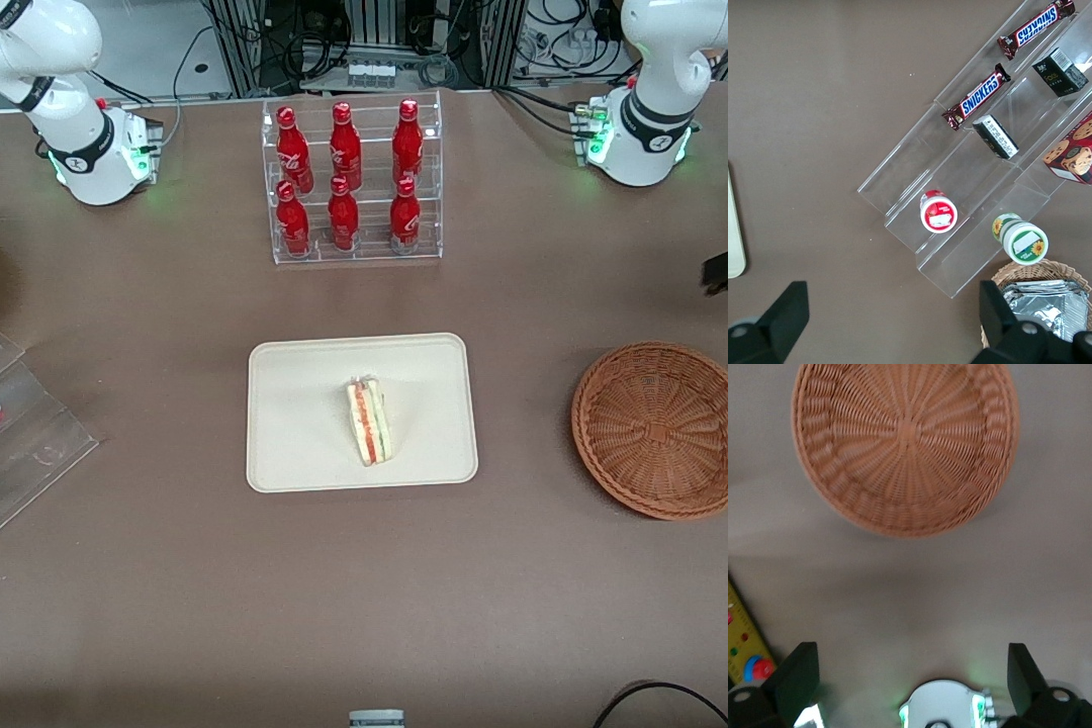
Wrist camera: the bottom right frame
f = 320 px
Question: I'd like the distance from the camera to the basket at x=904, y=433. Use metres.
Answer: About 0.462 m from the camera.

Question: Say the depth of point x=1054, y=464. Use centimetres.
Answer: It's roughly 47.3 cm from the lens.

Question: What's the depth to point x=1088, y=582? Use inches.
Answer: It's roughly 22.1 in from the lens.

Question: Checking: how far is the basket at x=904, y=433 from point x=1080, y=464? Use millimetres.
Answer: Close to 271 mm.

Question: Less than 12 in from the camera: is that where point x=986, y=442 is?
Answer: No

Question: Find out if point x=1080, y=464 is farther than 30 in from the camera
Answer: No

